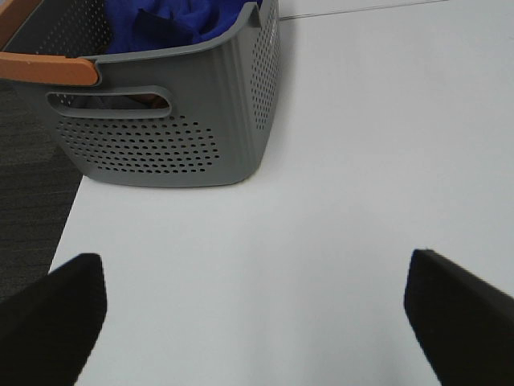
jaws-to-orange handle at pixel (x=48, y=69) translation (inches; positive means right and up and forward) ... [-6.6, 1.4, 9.6]
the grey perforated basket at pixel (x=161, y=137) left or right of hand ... left
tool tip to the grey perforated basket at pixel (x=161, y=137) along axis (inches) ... 11.4
